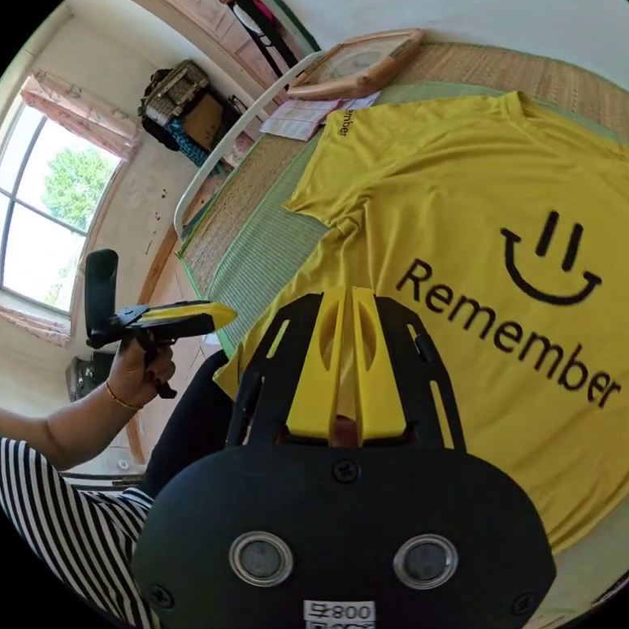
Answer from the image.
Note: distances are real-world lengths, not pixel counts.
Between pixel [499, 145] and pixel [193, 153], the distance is 2655 millimetres.
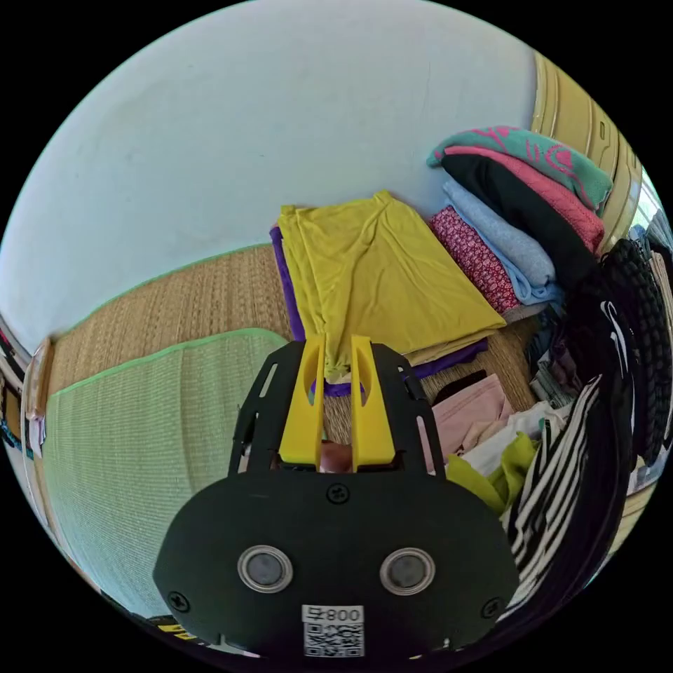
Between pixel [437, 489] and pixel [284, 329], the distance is 356 millimetres.
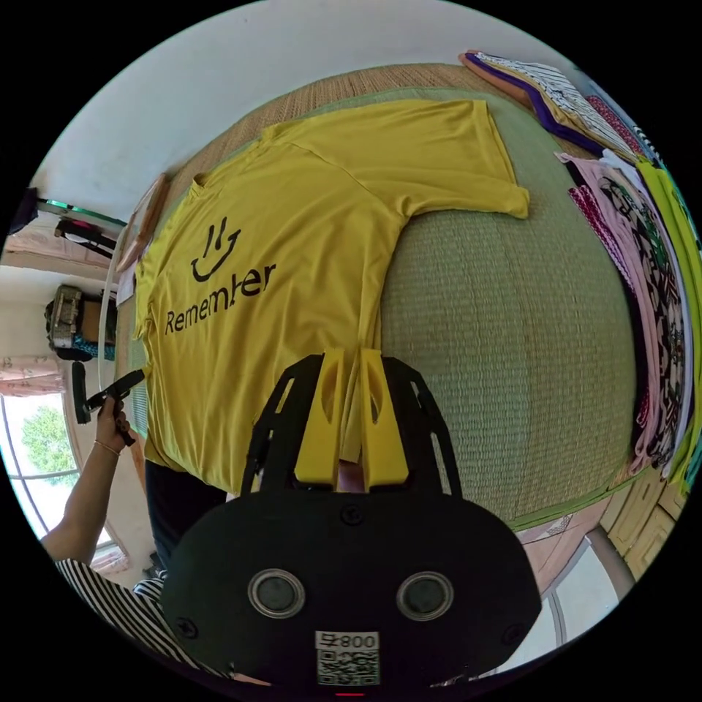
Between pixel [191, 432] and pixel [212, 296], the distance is 257 millimetres.
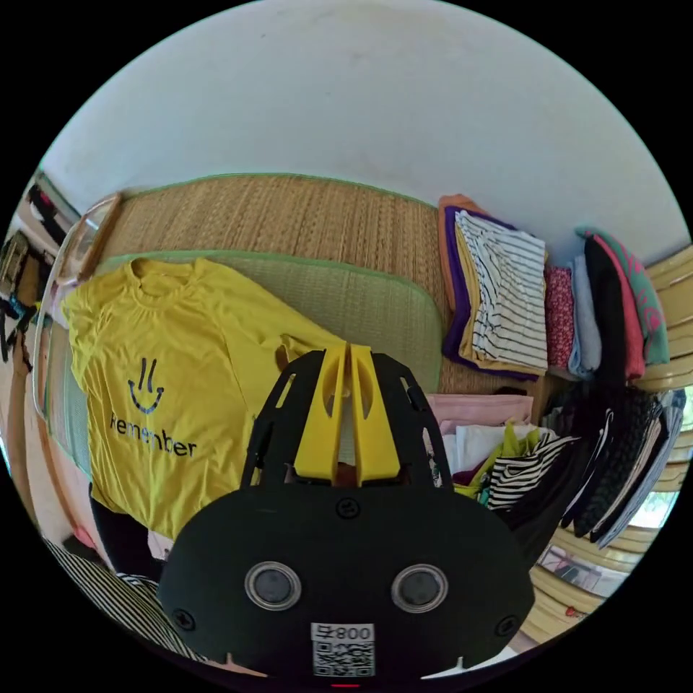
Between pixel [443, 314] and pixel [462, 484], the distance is 373 millimetres.
